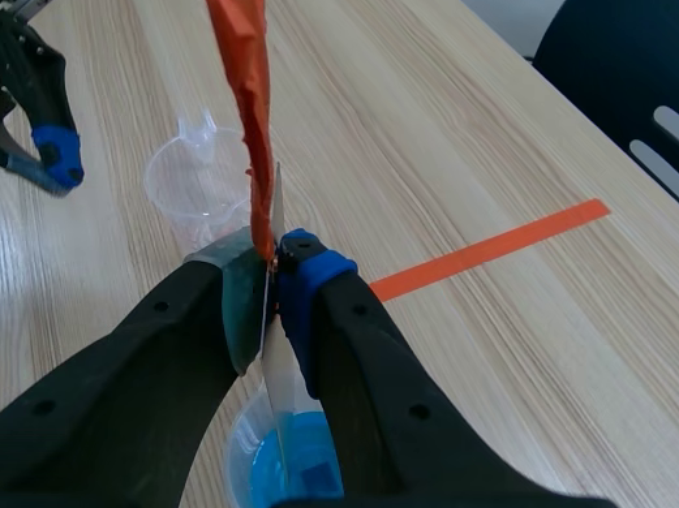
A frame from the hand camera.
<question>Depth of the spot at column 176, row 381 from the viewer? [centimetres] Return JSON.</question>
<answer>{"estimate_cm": 8.5}</answer>
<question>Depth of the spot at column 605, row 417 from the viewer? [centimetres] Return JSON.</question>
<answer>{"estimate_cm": 36.4}</answer>
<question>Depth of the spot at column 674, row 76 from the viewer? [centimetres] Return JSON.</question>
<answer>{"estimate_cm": 58.8}</answer>
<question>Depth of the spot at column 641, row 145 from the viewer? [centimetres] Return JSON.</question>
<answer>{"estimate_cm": 65.5}</answer>
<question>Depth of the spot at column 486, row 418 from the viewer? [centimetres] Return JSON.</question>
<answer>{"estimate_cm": 36.6}</answer>
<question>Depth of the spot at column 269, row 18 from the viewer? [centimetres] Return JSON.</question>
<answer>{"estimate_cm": 64.6}</answer>
